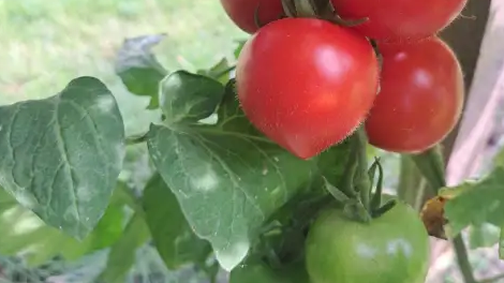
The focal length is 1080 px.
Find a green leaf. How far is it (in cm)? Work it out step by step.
Location: (226, 178)
Endpoints: (151, 127), (267, 217)
Apparent span = √((267 - 151)² + (217 - 127)²) = 147 px
Actual span ≈ 5.0 cm
Distance = focal length · actual span / apparent span = 1080 · 5.0 / 147 = 36.7 cm
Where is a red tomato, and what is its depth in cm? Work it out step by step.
Location: (307, 83)
Endpoints: (236, 79), (376, 86)
Apparent span = √((376 - 236)² + (86 - 79)²) = 140 px
Actual span ≈ 4.4 cm
Distance = focal length · actual span / apparent span = 1080 · 4.4 / 140 = 33.9 cm
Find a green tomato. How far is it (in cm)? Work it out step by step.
Location: (368, 262)
Endpoints: (308, 270), (428, 254)
Apparent span = √((428 - 308)² + (270 - 254)²) = 121 px
Actual span ≈ 4.4 cm
Distance = focal length · actual span / apparent span = 1080 · 4.4 / 121 = 39.3 cm
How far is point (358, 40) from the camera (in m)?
0.343
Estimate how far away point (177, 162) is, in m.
0.358
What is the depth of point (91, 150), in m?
0.344
